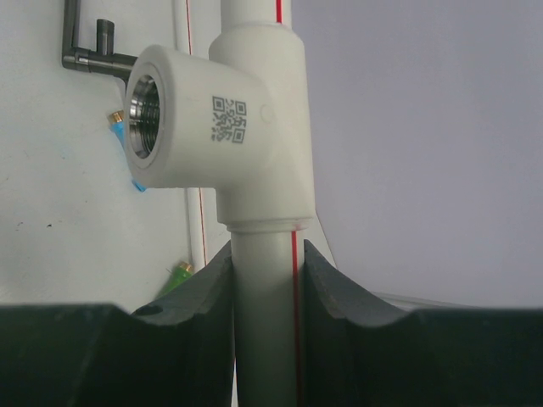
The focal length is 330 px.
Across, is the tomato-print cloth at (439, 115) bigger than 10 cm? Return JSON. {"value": null}
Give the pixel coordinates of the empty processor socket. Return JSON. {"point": null}
